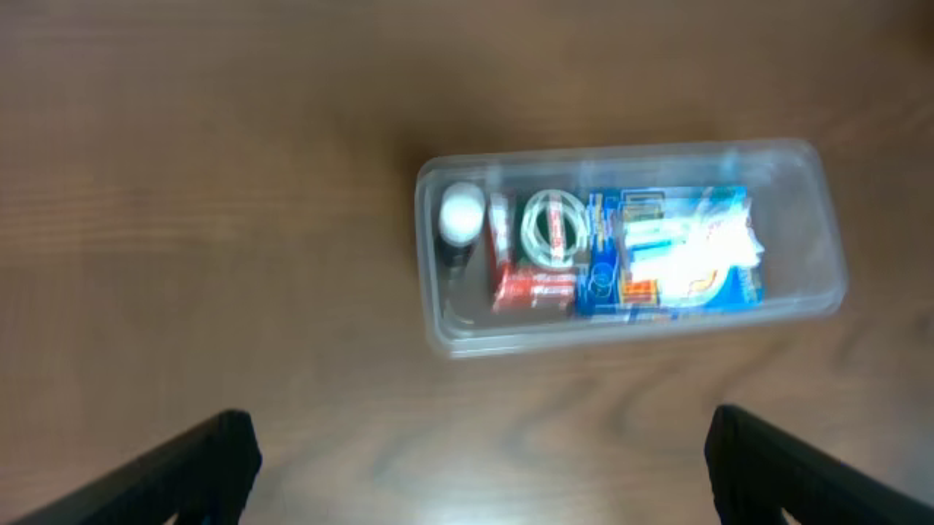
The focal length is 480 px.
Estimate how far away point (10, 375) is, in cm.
37.7
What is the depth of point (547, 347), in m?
0.42
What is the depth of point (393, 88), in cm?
45.8
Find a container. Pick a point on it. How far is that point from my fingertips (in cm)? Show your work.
Where the fingertips would meet: pixel (466, 431), depth ≈ 9.5 cm
Container: pixel (774, 166), depth ≈ 39.0 cm
Ahead = object depth − fingertip depth = 39.0 − 9.5 = 29.5 cm
Right of the fingertips ≈ 25.3 cm
Down from the fingertips ≈ -11.4 cm
Distance = √(ahead² + right² + down²) = √(29.5² + 25.3² + (-11.4)²) = 40.5 cm
